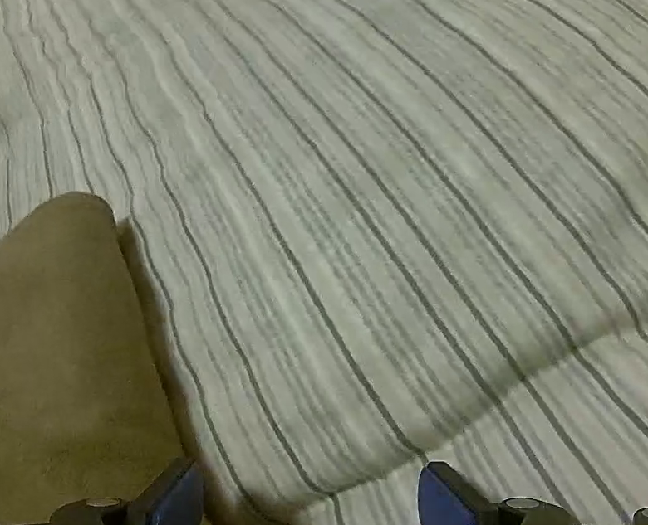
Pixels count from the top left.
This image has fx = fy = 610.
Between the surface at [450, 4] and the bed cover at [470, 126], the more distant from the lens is the surface at [450, 4].
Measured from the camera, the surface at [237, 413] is 19.1 cm away.
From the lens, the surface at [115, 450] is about 15.1 cm away.
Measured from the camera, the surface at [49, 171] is 29.4 cm away.
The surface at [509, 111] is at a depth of 20.3 cm.
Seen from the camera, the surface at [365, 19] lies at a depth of 25.1 cm.
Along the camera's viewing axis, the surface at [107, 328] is 17.2 cm out.
